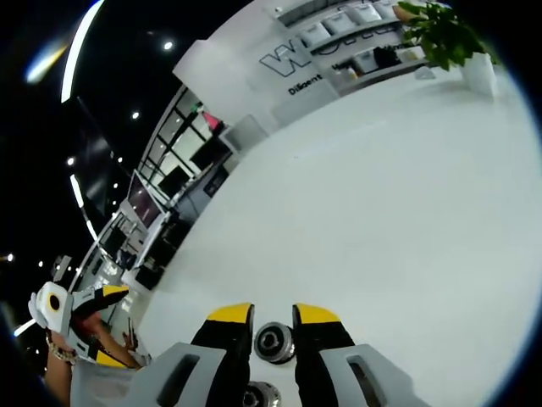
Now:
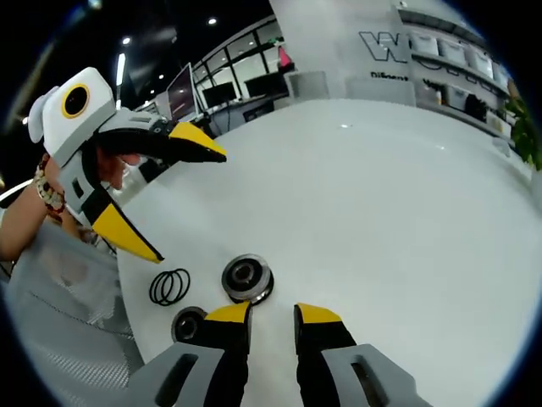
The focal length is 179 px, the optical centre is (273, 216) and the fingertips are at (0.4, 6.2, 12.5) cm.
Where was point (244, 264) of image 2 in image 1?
[267, 331]
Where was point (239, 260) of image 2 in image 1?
[262, 331]
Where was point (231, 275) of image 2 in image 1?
[260, 345]
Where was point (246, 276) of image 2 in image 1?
[272, 343]
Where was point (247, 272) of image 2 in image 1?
[272, 339]
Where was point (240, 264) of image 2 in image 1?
[264, 333]
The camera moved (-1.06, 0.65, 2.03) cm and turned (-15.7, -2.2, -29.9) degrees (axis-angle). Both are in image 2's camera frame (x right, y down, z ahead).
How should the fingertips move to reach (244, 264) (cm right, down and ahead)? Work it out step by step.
In image 1: (267, 331)
Lens distortion: too large to triangulate
Estimated depth: about 14.4 cm
Right of the camera: about -2.4 cm
Down from the camera: about 4.0 cm
From the fingertips = (right, down, depth) - fingertips = (-2.4, 4.0, 14.4) - (0.4, 6.2, 12.5) = (-2.8, -2.2, 1.9) cm
Between the fingers? no
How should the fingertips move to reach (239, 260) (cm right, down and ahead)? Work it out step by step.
In image 1: (262, 331)
Lens distortion: too large to triangulate
Estimated depth: about 14.9 cm
Right of the camera: about -2.9 cm
Down from the camera: about 3.8 cm
From the fingertips = (right, down, depth) - fingertips = (-2.9, 3.8, 14.9) - (0.4, 6.2, 12.5) = (-3.3, -2.4, 2.4) cm
Between the fingers? no
